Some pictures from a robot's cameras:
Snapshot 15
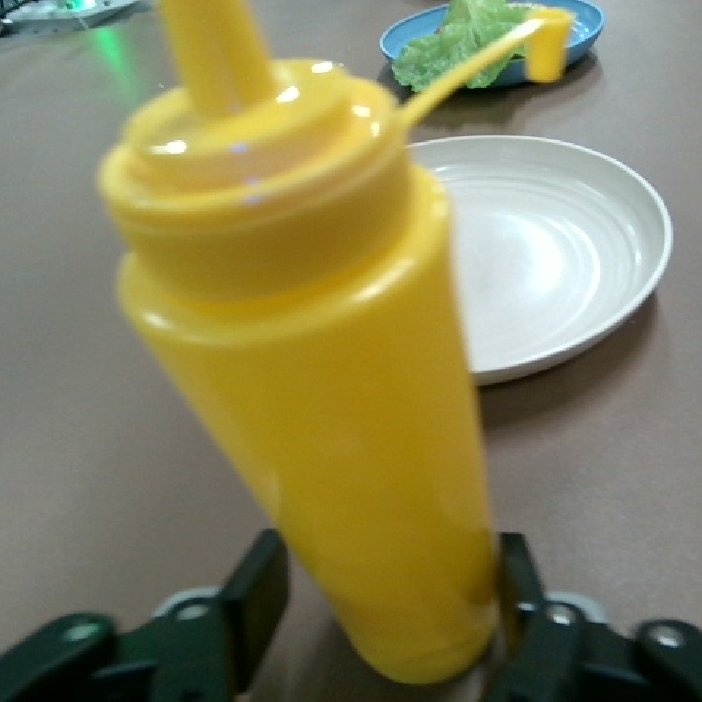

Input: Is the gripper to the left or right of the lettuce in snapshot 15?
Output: left
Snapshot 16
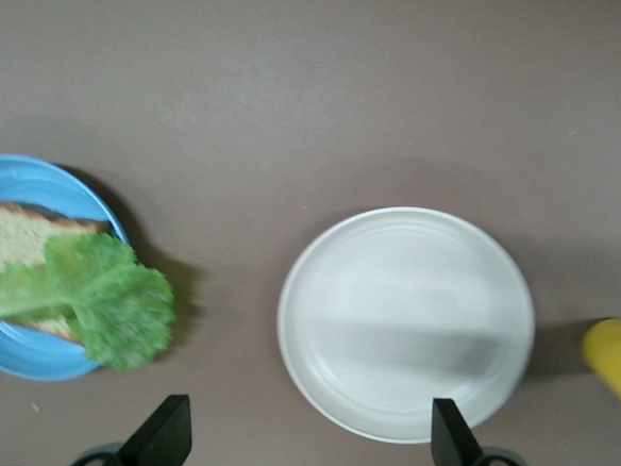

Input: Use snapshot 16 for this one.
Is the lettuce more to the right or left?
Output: left
